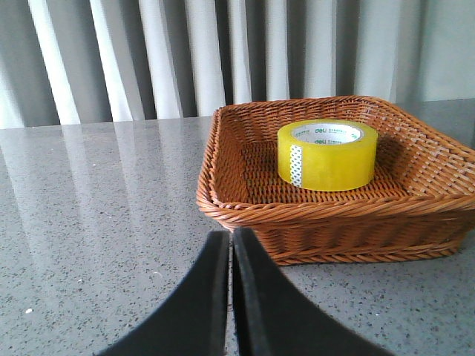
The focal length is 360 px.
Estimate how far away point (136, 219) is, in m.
0.402
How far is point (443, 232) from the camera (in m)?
0.295
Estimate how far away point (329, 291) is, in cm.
28.3
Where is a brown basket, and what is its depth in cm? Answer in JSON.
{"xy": [413, 214], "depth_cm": 26.3}
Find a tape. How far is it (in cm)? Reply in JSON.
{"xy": [325, 155], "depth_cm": 38.2}
